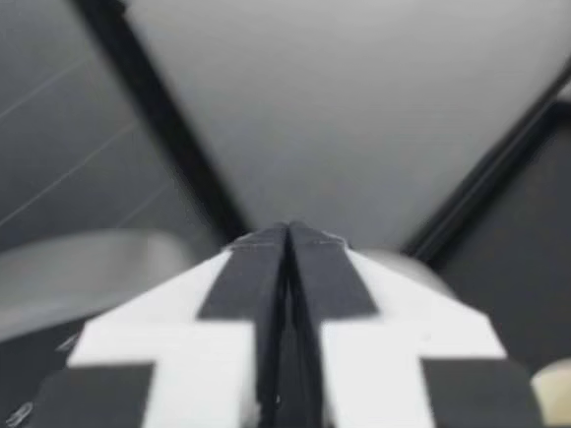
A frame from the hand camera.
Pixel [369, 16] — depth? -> 46.0 centimetres
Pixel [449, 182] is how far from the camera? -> 58.0 centimetres
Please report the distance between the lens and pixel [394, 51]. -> 48.2 centimetres
